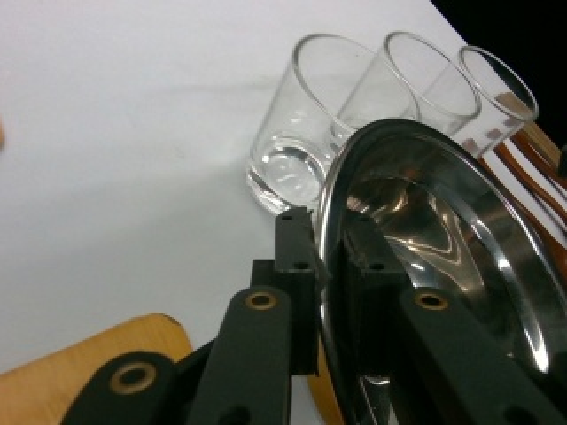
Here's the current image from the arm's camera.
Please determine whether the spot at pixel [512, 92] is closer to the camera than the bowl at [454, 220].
No.
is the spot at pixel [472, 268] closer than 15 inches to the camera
Yes.
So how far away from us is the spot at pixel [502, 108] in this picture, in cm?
25 centimeters.
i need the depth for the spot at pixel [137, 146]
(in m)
0.22 meters.
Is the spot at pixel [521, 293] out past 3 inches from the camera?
Yes.
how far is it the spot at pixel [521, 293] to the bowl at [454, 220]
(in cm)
4 centimeters.
